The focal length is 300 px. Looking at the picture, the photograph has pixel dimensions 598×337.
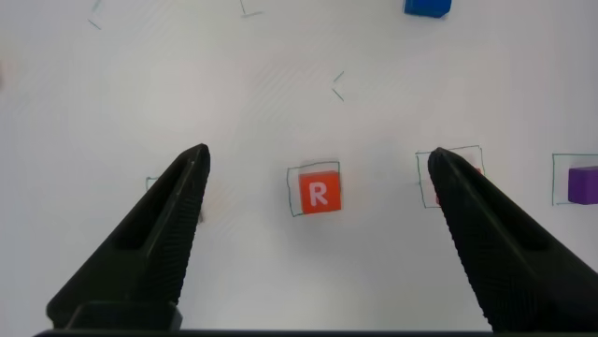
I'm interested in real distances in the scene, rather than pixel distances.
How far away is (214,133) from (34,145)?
133mm

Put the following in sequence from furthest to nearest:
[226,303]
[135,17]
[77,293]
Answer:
[226,303] > [135,17] > [77,293]

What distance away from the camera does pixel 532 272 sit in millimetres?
71

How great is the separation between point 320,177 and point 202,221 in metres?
0.099

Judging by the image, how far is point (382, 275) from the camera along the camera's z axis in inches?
10.13

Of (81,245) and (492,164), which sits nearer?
(81,245)

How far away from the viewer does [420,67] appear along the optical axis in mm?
240

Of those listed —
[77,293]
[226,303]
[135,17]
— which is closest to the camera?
[77,293]

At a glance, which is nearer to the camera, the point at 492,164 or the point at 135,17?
the point at 135,17

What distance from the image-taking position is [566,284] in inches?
2.67

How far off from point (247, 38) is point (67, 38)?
0.424 ft

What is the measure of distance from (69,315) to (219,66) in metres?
0.197

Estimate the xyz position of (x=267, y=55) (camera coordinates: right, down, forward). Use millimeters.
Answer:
(-19, -85, 229)

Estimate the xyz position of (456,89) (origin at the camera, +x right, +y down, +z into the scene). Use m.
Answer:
(0.133, -0.063, 0.244)

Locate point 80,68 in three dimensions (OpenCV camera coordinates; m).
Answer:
(-0.156, -0.072, 0.220)

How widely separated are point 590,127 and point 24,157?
459 millimetres

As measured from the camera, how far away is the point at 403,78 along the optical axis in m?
0.240

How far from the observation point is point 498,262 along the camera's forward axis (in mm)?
82

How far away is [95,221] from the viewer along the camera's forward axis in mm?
232

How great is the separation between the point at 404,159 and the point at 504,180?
0.302 feet

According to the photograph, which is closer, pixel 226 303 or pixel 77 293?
pixel 77 293

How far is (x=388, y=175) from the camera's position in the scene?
0.248 m

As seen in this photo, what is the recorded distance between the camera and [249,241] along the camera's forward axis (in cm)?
24.4
